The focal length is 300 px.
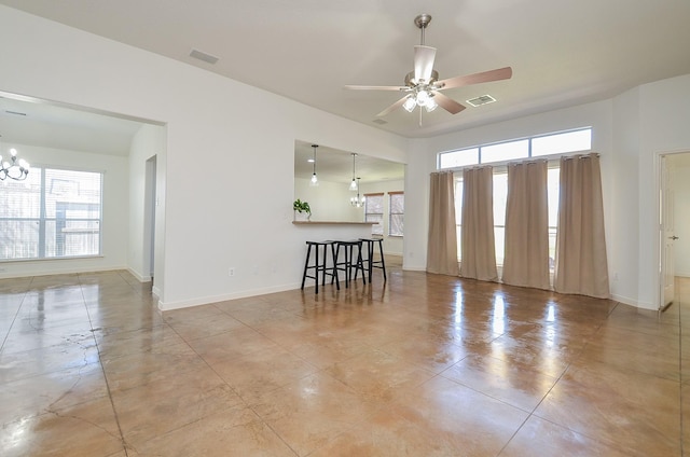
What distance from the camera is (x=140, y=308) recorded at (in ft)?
12.2

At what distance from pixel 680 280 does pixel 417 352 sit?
706cm

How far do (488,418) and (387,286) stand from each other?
3520mm

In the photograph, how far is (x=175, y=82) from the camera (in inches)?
142

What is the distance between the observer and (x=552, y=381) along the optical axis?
6.95 feet

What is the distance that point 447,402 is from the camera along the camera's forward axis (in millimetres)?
1853

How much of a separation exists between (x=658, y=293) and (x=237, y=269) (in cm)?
568

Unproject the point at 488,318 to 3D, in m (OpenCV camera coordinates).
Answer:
(1.70, 1.07, 3.52)

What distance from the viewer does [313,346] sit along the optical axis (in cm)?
266

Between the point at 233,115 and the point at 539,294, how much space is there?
5.37 m

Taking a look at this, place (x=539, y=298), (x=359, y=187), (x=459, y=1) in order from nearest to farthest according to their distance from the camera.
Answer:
(x=459, y=1) < (x=539, y=298) < (x=359, y=187)

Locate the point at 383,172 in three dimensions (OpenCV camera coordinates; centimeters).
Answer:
(119, -173, 925)

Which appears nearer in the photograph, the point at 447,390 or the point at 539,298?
the point at 447,390

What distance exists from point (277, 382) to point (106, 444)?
0.93m

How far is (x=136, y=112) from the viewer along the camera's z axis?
3.35 metres

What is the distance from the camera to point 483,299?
4.44 meters

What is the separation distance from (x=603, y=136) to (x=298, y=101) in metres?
4.79

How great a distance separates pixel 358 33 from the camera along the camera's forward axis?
302cm

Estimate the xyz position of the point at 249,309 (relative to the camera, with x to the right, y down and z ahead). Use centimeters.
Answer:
(-119, 101, 371)

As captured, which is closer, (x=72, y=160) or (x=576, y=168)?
(x=576, y=168)

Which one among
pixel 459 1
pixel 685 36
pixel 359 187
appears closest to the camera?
pixel 459 1

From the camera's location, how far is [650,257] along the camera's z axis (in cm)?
402

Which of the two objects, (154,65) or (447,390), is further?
(154,65)
